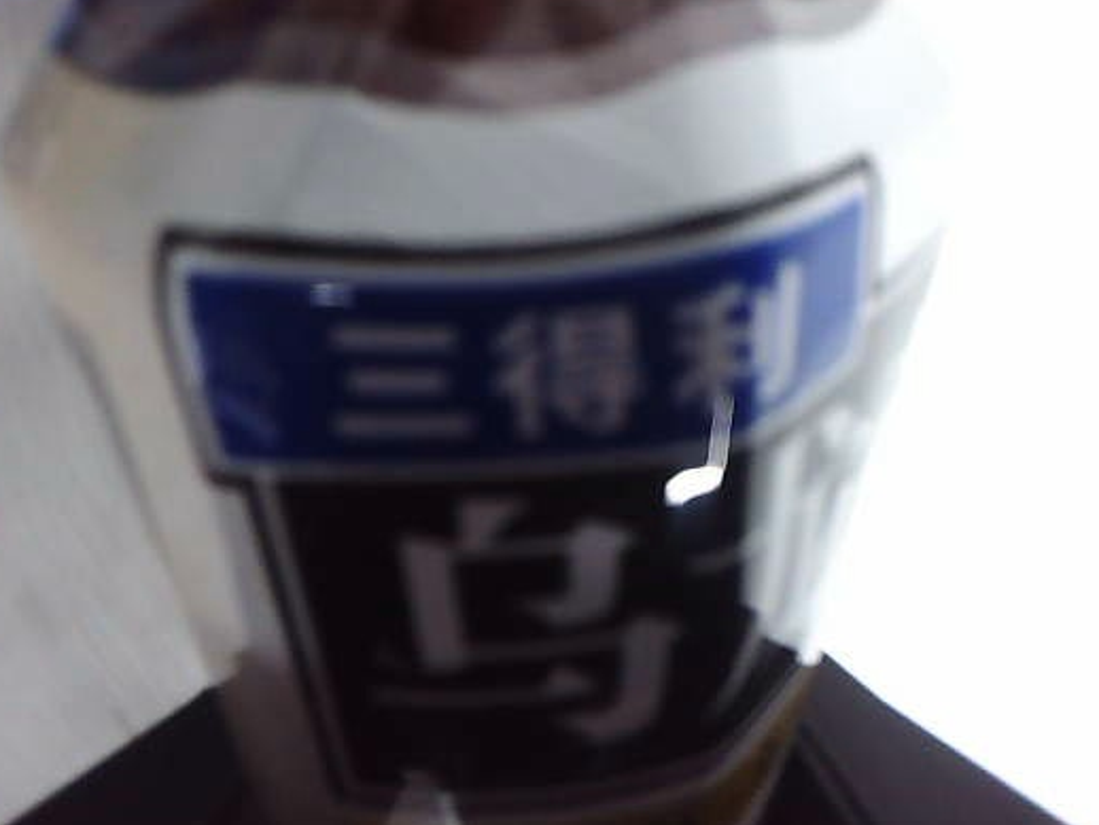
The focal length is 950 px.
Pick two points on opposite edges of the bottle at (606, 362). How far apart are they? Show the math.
Physical size ≈ 23.8 cm
Edges: (92, 362), (892, 362)
Size in pixels = 892 - 92 = 800 px
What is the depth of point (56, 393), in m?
0.247
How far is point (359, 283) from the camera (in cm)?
11.3
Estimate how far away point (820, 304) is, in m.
0.295
